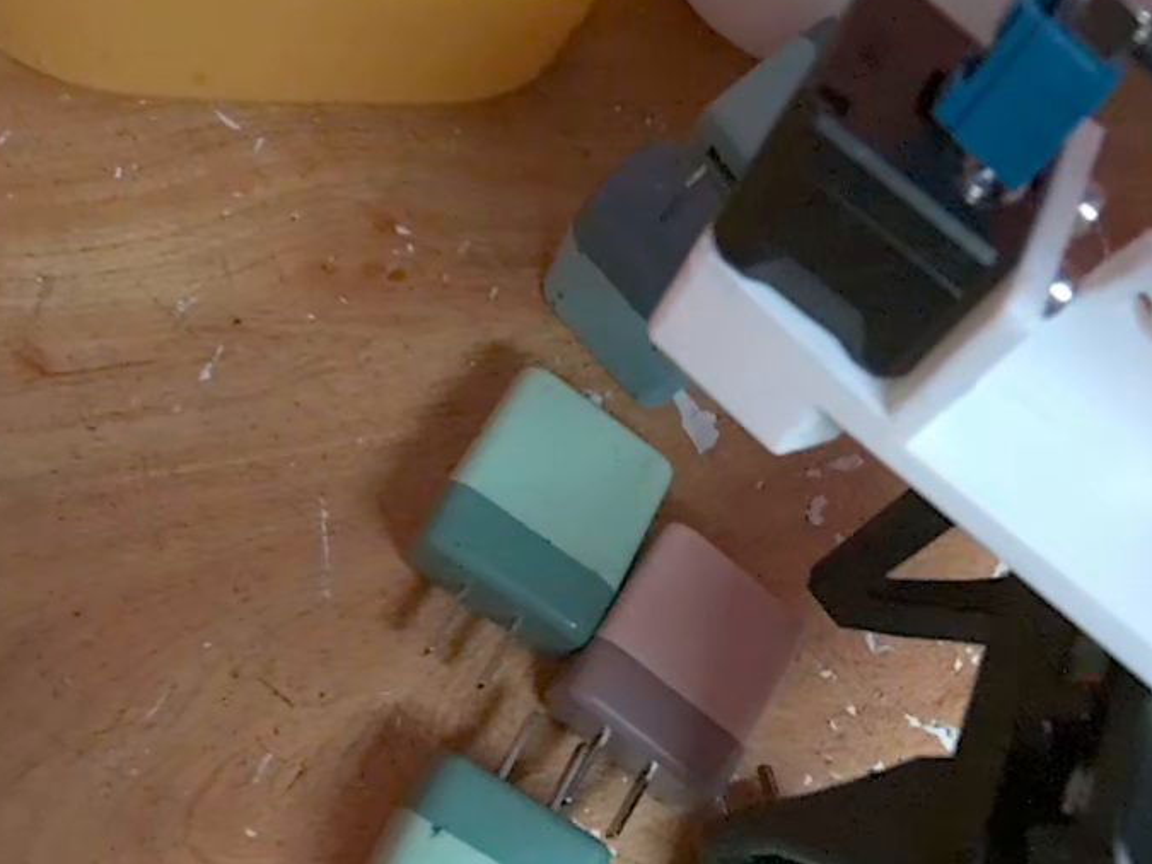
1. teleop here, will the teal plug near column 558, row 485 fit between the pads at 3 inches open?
Yes.
